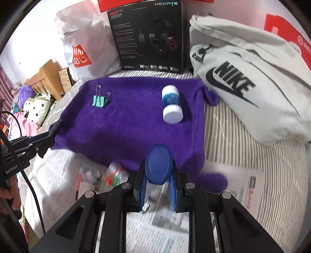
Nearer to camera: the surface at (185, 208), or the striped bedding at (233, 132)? The surface at (185, 208)
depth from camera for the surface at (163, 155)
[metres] About 0.098 m
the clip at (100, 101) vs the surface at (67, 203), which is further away The clip at (100, 101)
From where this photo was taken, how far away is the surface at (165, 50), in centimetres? About 27.2 cm
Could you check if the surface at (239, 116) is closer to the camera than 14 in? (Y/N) Y
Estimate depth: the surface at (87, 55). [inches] About 10.1 in
